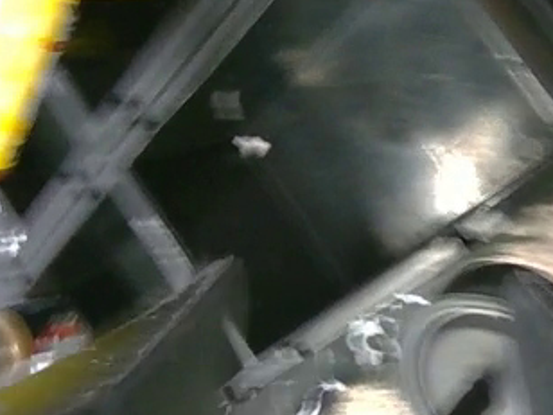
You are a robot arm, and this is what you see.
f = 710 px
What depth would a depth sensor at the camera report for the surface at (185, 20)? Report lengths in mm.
267

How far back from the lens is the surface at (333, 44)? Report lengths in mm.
321

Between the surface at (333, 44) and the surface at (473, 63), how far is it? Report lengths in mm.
69

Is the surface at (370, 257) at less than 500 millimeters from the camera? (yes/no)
Yes

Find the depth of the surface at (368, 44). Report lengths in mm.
309

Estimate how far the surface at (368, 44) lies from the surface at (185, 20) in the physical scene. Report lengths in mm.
85

